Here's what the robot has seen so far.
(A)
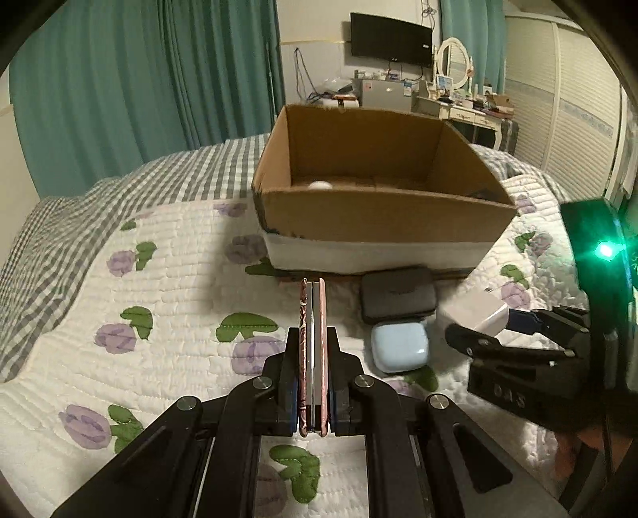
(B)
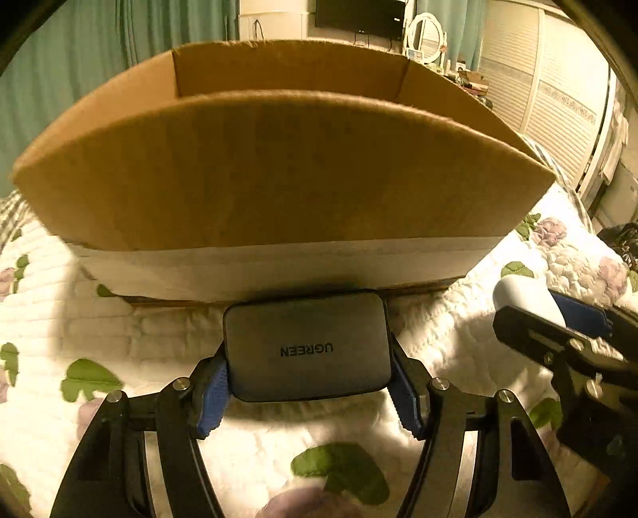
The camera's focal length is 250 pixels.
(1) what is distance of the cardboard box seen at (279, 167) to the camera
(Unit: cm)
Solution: 5.6 cm
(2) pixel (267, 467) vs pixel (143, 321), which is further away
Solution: Pixel (143, 321)
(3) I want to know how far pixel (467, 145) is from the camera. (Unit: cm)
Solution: 5.1 cm
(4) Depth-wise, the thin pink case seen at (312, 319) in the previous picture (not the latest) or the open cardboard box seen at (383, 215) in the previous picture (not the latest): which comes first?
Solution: The thin pink case
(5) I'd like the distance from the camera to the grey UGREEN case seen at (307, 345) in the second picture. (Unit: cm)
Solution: 9.6 cm
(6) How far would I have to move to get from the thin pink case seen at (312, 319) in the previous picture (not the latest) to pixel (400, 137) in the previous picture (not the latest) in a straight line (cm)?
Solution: 29.5 cm
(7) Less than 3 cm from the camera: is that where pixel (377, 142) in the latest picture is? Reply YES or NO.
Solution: NO
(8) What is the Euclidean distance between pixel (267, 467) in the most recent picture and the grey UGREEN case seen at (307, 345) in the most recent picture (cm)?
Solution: 6.7 cm
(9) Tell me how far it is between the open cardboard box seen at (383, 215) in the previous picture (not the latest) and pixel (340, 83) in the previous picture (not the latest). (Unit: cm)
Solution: 174.5 cm
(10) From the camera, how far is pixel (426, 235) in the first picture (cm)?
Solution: 17.2 cm
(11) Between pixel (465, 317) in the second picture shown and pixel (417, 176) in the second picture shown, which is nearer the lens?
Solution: Pixel (417, 176) in the second picture shown
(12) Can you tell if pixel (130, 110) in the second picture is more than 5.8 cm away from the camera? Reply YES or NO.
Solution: YES
